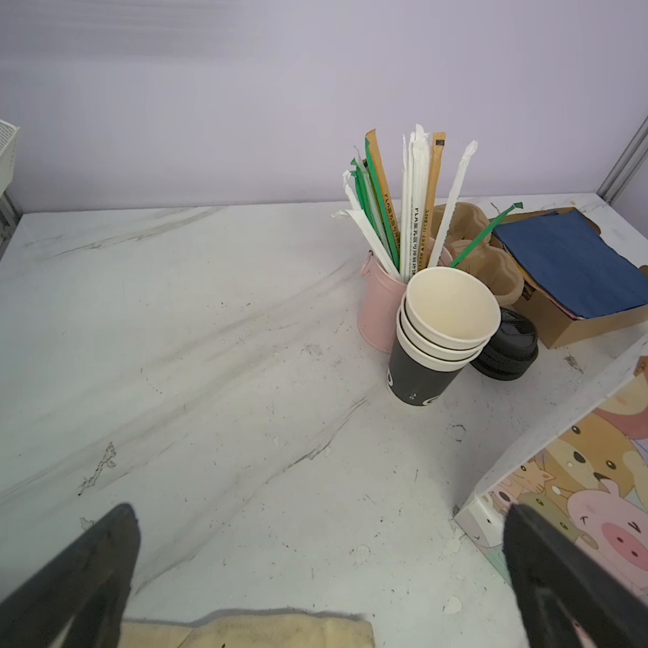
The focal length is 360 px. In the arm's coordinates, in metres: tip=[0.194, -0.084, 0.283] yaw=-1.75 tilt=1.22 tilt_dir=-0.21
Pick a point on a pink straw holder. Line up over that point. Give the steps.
Pink straw holder: pixel (379, 302)
Going straight down, the gripper lands at: (296, 630)
Offset right in the image ≈ 0.079 m
Offset up in the image ≈ 0.277 m
Image right, in the arm's axes = (cos(yaw), sin(yaw)) = (cos(-1.75), sin(-1.75)) = (-0.178, -0.984)
Image up, in the arm's axes = (-sin(yaw), cos(yaw)) = (0.984, -0.178)
Move = offset right × image right + offset up × image up = 0.079 × (-0.178, -0.984) + 0.277 × (0.984, -0.178) = (0.259, -0.127) m
New position = tip + move = (0.194, -0.084) + (0.259, -0.127) = (0.453, -0.211) m
Distance to move = √(0.259² + (-0.127)²) = 0.288 m
Lined up to begin with (within 0.02 m)? 0.288 ≥ 0.02, so no
